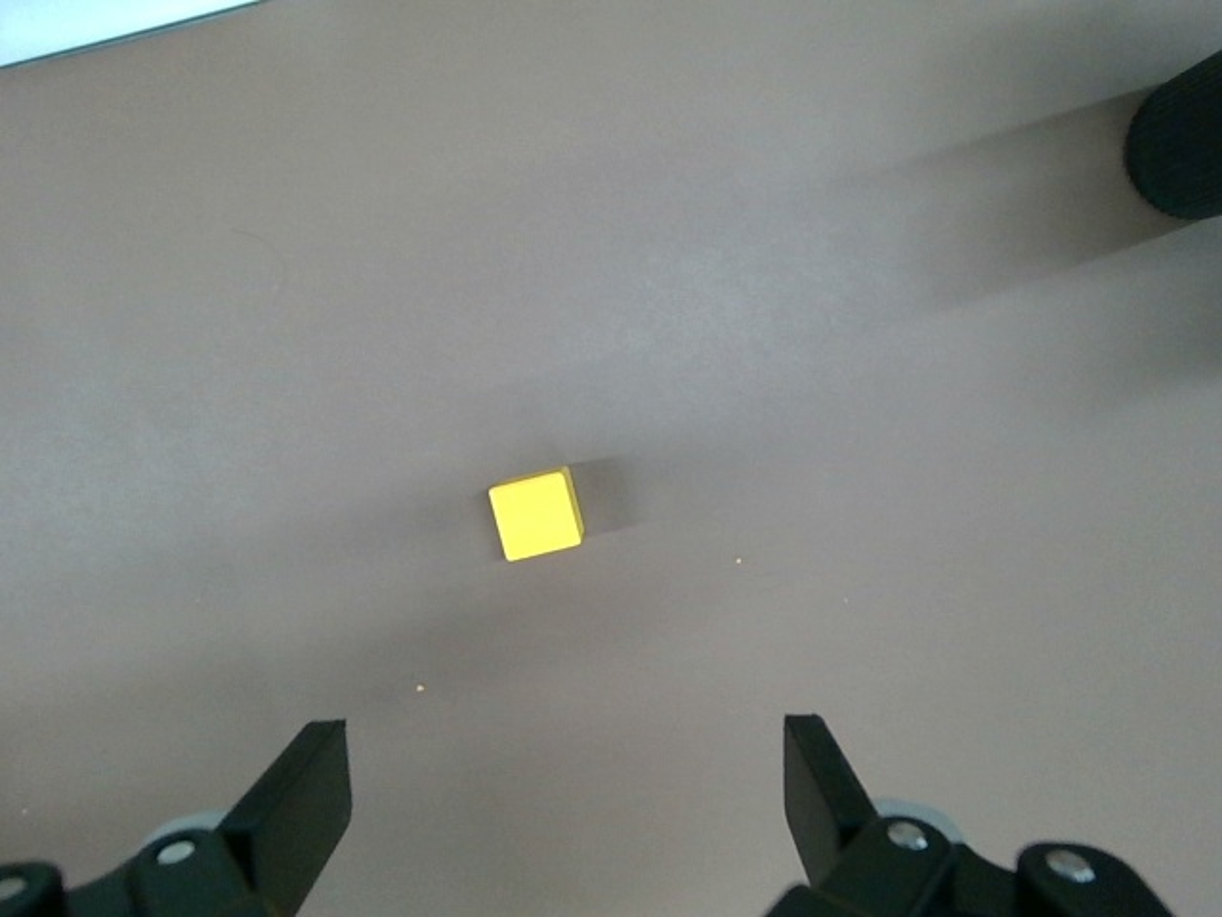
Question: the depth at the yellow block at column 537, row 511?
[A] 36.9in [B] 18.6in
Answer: [B]

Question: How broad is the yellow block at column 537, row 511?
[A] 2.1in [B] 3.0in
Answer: [A]

